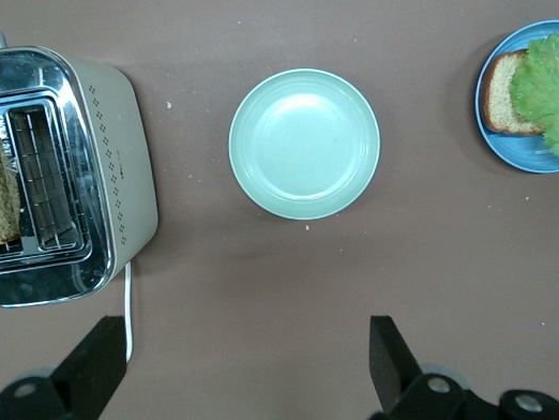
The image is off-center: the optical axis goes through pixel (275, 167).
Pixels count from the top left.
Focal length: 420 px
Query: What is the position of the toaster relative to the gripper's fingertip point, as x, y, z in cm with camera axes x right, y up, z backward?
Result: (-18.8, 11.2, -21.8)
